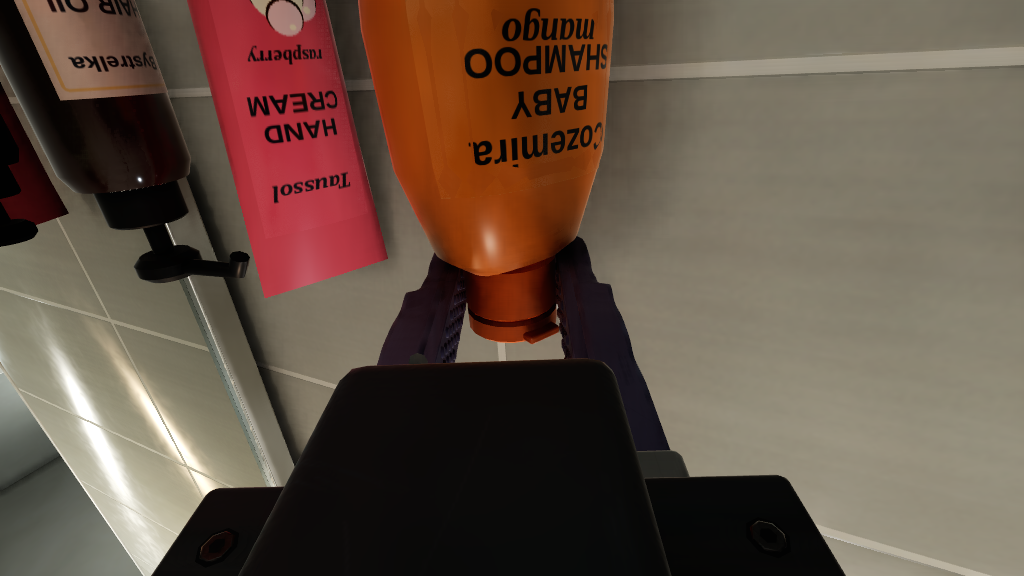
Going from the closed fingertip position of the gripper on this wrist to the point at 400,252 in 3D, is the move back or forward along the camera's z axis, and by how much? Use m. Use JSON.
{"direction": "forward", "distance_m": 0.079}

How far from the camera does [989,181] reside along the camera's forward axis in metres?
0.136

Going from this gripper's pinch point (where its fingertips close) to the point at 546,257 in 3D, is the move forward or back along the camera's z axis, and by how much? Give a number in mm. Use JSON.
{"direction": "back", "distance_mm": 28}

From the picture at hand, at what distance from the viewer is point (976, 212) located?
141 millimetres

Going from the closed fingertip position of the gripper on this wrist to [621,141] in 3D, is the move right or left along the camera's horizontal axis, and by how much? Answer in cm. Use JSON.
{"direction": "right", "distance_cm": 4.3}

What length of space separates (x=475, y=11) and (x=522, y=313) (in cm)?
8.2

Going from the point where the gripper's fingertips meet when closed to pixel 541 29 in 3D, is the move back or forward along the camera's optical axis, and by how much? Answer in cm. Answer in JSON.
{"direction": "back", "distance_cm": 6.7}

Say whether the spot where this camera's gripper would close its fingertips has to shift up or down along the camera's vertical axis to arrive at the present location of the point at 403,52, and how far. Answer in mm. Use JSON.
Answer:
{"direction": "up", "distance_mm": 40}

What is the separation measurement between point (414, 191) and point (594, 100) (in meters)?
0.054

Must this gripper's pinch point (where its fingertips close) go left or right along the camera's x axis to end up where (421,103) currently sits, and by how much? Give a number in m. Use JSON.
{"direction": "left", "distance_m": 0.020}

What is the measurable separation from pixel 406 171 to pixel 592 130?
5.2cm

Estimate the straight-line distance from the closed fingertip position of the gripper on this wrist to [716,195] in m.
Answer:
0.081

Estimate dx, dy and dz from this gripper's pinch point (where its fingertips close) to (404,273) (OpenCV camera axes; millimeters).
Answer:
(-60, 3, 84)

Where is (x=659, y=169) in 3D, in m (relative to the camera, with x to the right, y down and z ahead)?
(0.057, -0.046, 0.174)

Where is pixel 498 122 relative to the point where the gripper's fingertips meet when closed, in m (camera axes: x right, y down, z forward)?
(-0.003, -0.028, -0.063)

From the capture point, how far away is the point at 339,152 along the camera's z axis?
196mm

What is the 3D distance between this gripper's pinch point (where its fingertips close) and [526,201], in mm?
50

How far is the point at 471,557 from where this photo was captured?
3.2cm

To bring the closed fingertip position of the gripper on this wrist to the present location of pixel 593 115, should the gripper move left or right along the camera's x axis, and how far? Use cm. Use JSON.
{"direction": "right", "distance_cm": 2.2}

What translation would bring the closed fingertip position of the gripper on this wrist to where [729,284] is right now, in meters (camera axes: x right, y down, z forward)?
(0.088, 0.010, 0.013)
